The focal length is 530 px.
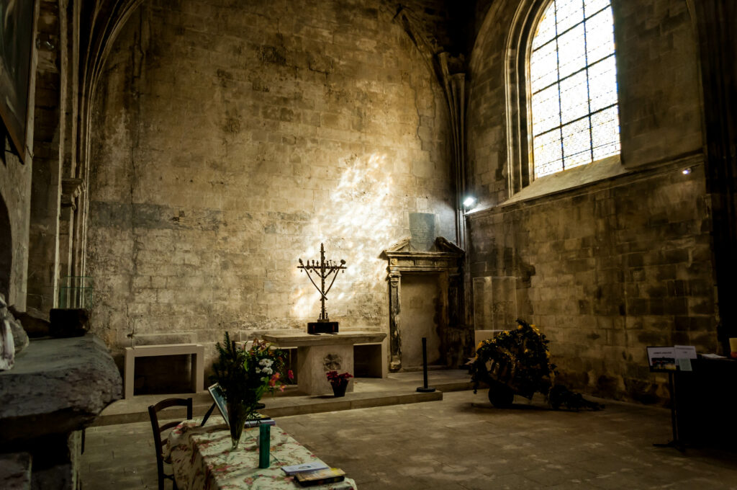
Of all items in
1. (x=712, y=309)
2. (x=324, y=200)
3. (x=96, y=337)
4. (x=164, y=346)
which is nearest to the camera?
(x=96, y=337)

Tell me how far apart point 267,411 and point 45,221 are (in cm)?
338

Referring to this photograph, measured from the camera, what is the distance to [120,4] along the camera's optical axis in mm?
8680

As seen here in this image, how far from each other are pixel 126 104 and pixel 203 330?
13.3 feet

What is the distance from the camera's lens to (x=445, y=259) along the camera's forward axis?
1140 centimetres

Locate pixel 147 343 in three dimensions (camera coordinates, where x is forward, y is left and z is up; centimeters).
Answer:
(843, 350, -156)

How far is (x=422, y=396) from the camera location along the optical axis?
789cm

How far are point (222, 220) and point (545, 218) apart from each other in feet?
18.6

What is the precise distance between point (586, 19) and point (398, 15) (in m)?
4.01

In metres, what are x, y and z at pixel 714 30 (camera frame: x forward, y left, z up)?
(6.94, -4.52, 2.80)

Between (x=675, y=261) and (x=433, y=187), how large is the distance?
5.40 m

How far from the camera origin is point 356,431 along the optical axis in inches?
238

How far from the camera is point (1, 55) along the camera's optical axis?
2.90 metres

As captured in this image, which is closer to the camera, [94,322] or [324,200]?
[94,322]

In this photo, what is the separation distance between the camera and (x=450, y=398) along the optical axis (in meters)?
8.09

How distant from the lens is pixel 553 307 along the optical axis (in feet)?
29.6

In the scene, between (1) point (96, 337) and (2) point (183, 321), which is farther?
(2) point (183, 321)

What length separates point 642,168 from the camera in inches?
303

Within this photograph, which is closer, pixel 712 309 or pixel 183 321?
pixel 712 309

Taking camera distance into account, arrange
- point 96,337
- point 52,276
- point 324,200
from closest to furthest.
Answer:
point 96,337, point 52,276, point 324,200

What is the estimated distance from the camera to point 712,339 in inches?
262

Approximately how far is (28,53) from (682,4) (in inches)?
310

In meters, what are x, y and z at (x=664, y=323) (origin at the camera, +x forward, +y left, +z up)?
(7.24, -4.04, -1.06)
